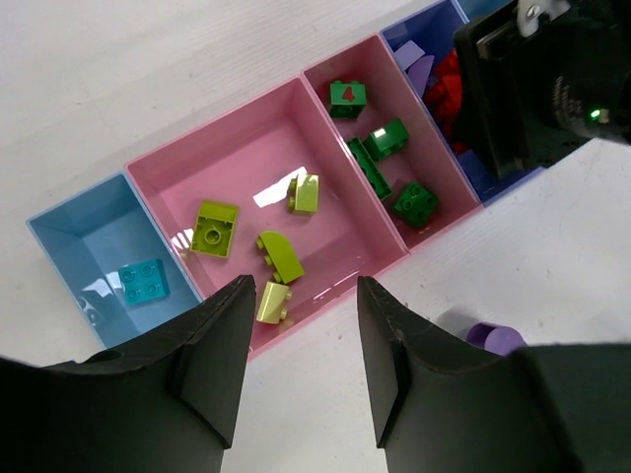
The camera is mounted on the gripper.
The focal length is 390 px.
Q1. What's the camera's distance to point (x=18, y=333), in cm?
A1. ~31.9 centimetres.

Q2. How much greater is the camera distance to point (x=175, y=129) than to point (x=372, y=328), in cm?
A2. ~24.0 centimetres.

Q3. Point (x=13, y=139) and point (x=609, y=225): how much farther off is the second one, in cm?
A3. ~7.8 centimetres.

